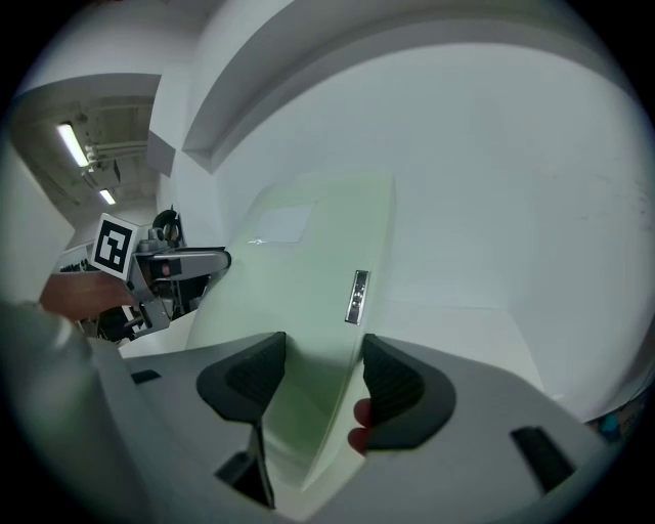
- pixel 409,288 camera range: 0.313 meters
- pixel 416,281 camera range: 0.302 meters
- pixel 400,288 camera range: 0.324 meters
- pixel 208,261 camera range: 0.154 meters
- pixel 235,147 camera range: 0.505 meters
